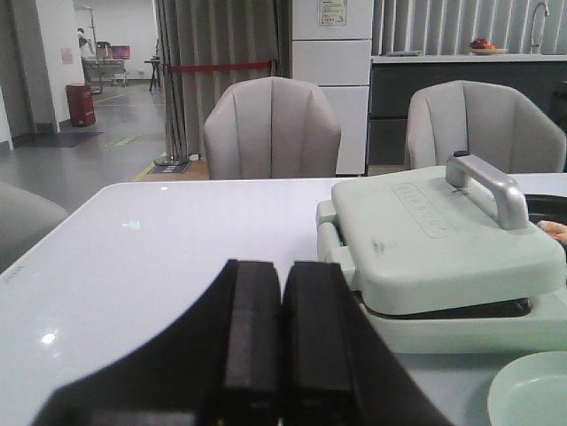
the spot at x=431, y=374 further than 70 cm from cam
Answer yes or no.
no
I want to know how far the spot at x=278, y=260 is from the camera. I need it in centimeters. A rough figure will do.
About 59 cm from the camera.
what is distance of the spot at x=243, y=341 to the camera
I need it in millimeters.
Approximately 82 mm.
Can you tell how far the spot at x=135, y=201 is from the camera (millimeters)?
Around 814 mm.
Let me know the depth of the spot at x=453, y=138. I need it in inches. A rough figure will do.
54 in from the camera.
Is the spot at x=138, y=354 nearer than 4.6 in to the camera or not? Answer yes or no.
yes
